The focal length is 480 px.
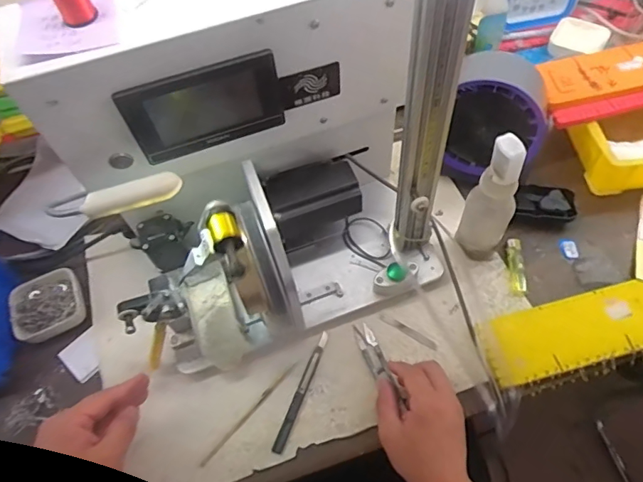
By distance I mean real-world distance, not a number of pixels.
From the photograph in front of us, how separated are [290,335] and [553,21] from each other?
0.68 m

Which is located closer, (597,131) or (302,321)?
(302,321)

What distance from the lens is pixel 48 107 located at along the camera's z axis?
0.39 metres

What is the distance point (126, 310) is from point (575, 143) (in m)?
0.67

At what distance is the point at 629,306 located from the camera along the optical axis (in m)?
0.58

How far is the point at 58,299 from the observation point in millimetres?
612

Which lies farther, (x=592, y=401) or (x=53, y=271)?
(x=592, y=401)

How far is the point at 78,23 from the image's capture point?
0.39 m

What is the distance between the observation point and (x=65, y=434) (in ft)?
1.40

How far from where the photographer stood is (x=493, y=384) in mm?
546

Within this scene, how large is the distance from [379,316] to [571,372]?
22.8 cm

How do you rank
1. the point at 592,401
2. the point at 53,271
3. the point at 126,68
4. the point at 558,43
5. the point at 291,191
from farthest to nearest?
the point at 592,401, the point at 558,43, the point at 53,271, the point at 291,191, the point at 126,68

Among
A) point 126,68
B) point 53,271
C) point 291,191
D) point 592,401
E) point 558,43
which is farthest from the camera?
point 592,401

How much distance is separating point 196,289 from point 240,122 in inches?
9.27

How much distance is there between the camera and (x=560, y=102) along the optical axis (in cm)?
64.2

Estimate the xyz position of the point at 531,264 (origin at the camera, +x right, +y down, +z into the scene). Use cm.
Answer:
(27.7, 3.0, 62.8)

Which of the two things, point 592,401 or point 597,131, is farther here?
point 592,401

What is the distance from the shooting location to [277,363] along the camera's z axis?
57.8cm

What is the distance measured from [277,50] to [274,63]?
0.01m

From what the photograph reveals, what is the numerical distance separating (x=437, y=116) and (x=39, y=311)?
1.726ft

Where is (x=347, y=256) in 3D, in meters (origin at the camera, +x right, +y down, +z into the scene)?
(0.034, 0.020, 0.629)

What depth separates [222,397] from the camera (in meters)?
0.56

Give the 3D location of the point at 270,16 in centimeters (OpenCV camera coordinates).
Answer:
(-4.1, -18.2, 39.1)
